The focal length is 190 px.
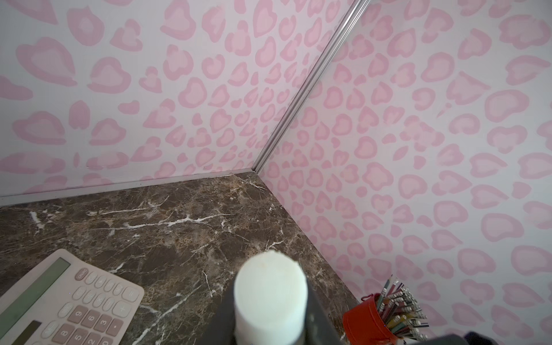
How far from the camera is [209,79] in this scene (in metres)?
0.466

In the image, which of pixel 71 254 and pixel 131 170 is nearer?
pixel 71 254

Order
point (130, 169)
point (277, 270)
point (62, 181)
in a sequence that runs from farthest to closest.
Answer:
1. point (130, 169)
2. point (62, 181)
3. point (277, 270)

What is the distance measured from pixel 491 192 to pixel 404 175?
0.187 metres

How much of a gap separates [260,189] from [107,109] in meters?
0.518

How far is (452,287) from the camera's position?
0.547m

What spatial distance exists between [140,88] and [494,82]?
0.813 meters

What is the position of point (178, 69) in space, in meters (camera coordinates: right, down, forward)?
(-0.188, -0.202, 0.405)

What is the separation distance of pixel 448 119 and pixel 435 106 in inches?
1.80

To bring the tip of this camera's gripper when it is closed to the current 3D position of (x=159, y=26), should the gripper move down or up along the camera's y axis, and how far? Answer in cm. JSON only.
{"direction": "up", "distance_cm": 29.1}

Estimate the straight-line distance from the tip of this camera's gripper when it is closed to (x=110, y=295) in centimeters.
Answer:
35.2

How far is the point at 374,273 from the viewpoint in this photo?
661mm

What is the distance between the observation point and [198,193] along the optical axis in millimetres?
583

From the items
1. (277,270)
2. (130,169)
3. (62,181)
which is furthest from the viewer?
(130,169)

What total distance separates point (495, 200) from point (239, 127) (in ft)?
2.367

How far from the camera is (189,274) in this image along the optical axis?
16.07 inches

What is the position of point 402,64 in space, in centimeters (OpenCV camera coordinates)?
(39.6, -29.9, 57.1)

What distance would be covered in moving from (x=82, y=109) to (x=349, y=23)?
2.409 ft

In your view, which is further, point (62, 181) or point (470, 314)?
point (470, 314)

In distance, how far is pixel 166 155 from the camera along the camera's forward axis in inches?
20.79

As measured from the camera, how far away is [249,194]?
0.714 metres

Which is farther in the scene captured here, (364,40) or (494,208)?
(364,40)

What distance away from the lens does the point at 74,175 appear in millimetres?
404

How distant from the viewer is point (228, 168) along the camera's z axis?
767 millimetres

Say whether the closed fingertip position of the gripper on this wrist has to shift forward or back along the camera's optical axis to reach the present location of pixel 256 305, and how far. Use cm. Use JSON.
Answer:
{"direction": "back", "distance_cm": 3.5}

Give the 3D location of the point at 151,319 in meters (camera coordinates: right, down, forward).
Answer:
(-0.197, 0.233, 0.325)

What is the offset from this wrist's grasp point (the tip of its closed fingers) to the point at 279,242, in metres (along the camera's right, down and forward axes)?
(0.036, 0.161, 0.529)
